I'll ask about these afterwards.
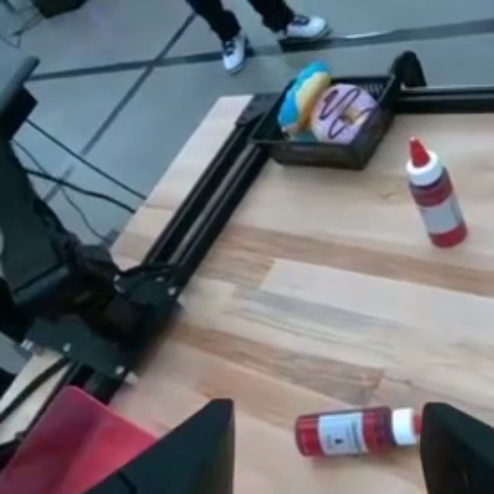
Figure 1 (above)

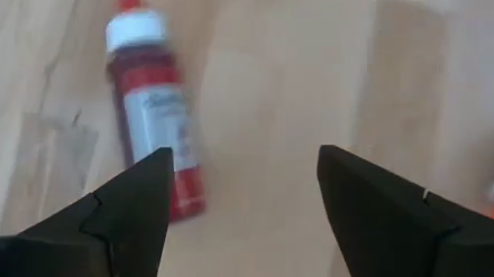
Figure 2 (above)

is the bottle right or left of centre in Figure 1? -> right
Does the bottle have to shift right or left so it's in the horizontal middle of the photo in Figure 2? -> right
